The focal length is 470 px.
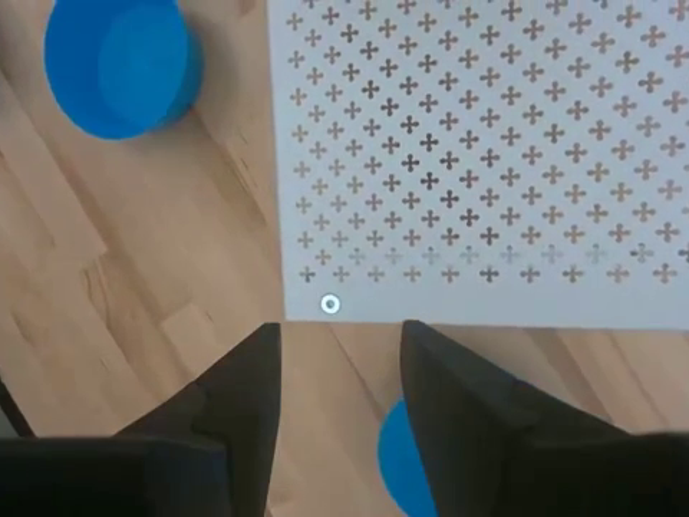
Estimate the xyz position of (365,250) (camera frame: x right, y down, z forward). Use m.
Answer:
(0.009, -0.003, 0.210)

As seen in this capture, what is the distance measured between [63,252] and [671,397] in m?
0.49

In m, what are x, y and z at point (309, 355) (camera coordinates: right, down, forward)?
(-0.029, 0.078, 0.370)

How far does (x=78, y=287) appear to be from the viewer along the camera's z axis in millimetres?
402

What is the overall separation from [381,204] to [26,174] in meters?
0.36

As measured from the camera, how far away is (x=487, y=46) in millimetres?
190

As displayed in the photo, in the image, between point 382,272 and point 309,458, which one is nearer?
point 382,272

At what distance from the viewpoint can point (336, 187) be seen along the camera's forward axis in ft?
0.68

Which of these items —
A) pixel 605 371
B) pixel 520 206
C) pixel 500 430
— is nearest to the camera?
pixel 500 430

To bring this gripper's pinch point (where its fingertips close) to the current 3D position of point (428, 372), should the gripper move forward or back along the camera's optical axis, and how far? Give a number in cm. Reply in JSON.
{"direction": "back", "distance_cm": 2.2}

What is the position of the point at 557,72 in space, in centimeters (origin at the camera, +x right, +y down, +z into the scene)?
(8.2, -7.2, 18.8)

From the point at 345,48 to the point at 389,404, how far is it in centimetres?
26.4

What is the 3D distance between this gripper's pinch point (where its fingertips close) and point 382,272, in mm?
103

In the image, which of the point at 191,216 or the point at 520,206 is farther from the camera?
the point at 191,216

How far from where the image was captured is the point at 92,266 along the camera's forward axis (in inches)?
15.57

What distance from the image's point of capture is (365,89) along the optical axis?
0.20 metres

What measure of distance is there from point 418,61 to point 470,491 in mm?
170

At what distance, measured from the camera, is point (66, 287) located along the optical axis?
404mm

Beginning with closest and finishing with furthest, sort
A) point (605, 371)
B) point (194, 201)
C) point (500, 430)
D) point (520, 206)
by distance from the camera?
point (500, 430)
point (520, 206)
point (605, 371)
point (194, 201)

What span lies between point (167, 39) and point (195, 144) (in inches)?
3.23

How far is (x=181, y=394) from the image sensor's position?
6.7 cm

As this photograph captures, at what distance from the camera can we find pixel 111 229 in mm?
386

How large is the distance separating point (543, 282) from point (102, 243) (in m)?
0.35

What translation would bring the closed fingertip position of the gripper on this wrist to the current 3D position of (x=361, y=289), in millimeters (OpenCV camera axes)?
(7, -5, 103)

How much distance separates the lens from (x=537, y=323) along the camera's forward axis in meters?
0.20

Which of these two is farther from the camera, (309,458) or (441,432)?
(309,458)

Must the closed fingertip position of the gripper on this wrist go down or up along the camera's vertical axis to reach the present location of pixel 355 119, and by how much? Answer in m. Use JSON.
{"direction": "up", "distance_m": 0.079}
